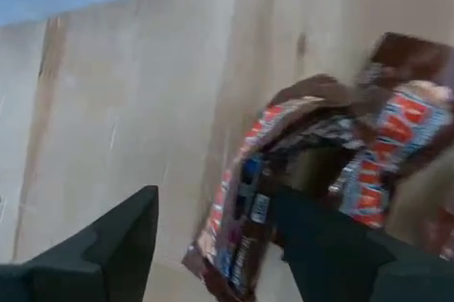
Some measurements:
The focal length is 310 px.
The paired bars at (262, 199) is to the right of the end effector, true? Yes.
